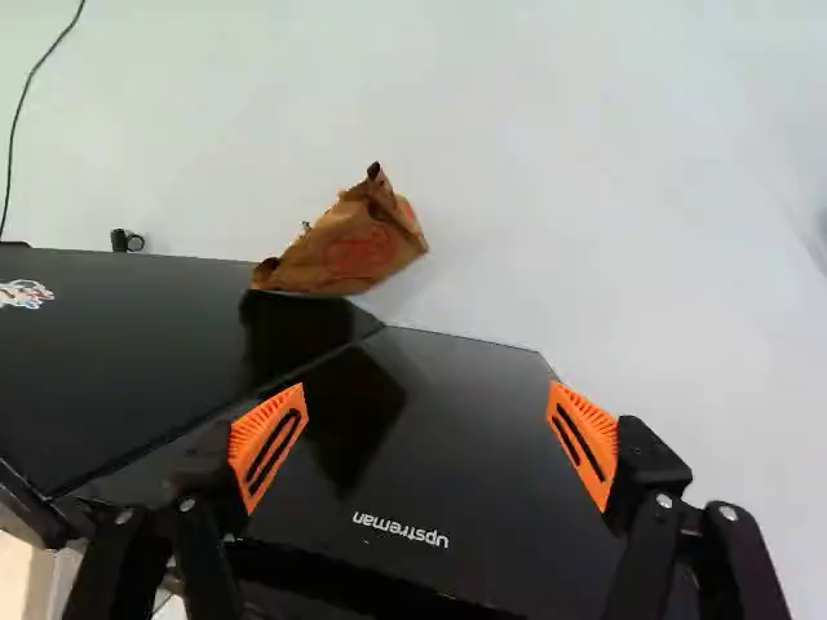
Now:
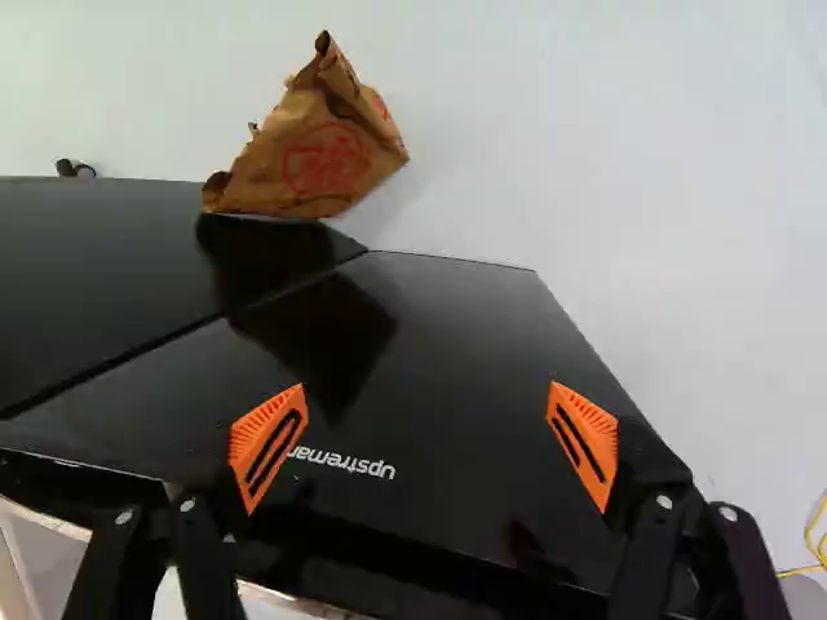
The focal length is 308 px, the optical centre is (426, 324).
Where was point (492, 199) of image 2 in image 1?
[501, 288]
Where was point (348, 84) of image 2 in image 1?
[389, 199]
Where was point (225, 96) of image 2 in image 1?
[276, 191]
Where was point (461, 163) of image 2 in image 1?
[474, 257]
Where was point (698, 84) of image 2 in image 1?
[674, 206]
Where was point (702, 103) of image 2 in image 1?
[679, 221]
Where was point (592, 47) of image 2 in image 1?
[584, 175]
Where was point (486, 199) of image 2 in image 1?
[495, 287]
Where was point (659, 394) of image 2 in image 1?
hidden
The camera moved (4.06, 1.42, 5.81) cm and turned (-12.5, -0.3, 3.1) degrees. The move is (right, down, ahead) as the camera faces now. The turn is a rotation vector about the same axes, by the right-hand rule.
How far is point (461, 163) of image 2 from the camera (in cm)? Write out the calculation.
Match in image 1: (474, 257)
Lens distortion: small
Without the rotation = (474, 257) rotated by (12.5, 0.3, -3.1) degrees = (474, 179)
Parallax in y = 179 - 163 = 16 px
Pixels from centre = 179 - 324 = -145 px
Depth = (focal length × move down - pixels from centre × move ahead) / parallax = (308 × 1.42 - (-145) × 5.81) / 16 = (437.36 - (-842.45)) / 16 = 1279.81 / 16 = 80.0 cm
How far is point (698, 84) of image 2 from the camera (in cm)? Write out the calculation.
Match in image 1: (674, 206)
Lens distortion: too large to triangulate
Depth by eye ≈ 65.4 cm
